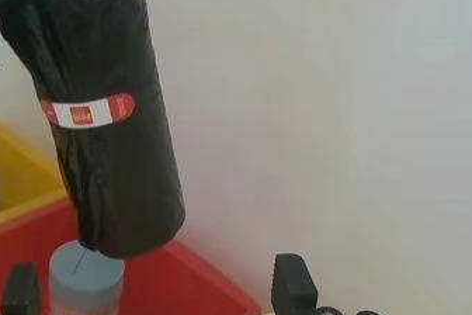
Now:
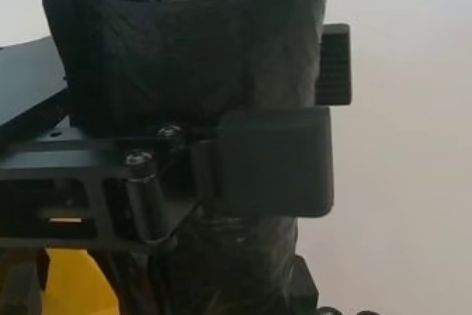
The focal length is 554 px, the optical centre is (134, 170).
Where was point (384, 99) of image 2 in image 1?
out of view
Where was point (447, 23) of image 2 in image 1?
out of view
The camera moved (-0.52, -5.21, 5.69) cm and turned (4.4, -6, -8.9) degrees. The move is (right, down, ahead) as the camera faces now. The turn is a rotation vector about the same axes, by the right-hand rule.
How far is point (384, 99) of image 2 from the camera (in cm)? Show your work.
Match in image 1: out of view, so can't triangulate
Depth ≈ 28.1 cm
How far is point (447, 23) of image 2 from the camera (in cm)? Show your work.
Match in image 1: out of view, so can't triangulate
Depth ≈ 25.2 cm
